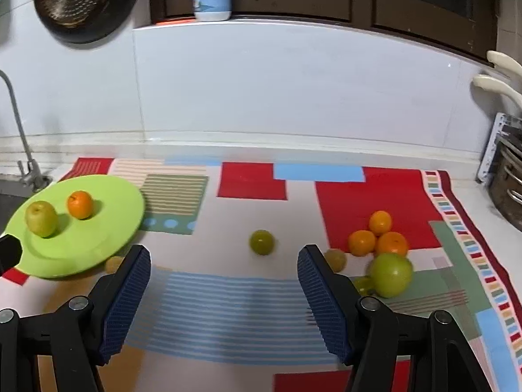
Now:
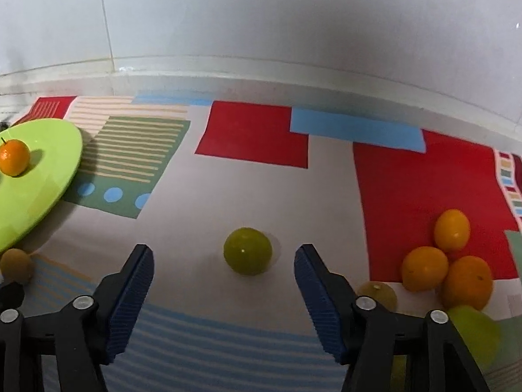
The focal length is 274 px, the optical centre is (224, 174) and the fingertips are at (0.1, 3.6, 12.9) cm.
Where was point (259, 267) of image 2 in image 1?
[270, 249]
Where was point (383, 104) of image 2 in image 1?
[335, 154]
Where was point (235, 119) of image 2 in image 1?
[238, 173]
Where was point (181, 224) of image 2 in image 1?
[219, 235]
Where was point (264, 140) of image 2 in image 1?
[258, 185]
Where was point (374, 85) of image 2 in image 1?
[329, 142]
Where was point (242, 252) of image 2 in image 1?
[260, 241]
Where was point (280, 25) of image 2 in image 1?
[265, 107]
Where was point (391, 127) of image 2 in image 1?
[341, 168]
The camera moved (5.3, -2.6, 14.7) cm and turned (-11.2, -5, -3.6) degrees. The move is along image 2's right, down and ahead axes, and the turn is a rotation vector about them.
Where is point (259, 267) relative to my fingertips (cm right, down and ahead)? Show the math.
Same point in image 1: (270, 249)
Lens distortion: small
With the camera's turn undone = (270, 249) rotated by (11.2, 5, 3.6) degrees = (290, 198)
Disparity in y = 198 - 267 = -69 px
Pixels from centre = 198 - 174 = 24 px
Depth = (focal length * move down - pixels from centre * move ahead) / disparity = (274 * (-2.6) - 24 * 14.7) / (-69) = (-712.4 - 352.8) / (-69) = -1065.2 / (-69) = 15.4 cm
Right of the camera ~ 2.1 cm
Down from the camera ~ 5.4 cm
Offset = (right, down, depth) - fingertips = (2.1, 5.4, 15.4) - (0.1, 3.6, 12.9) = (2.0, 1.8, 2.5) cm
Between the fingers? no
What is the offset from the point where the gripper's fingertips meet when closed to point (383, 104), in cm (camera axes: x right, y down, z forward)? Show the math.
Same point in image 1: (335, 154)
Lens distortion: too large to triangulate
Depth by eye ~ 26.4 cm
Right of the camera ~ 18.0 cm
Down from the camera ~ -7.9 cm
Offset = (right, down, depth) - fingertips = (18.0, -7.9, 26.4) - (0.1, 3.6, 12.9) = (17.9, -11.5, 13.5) cm
Between the fingers? no
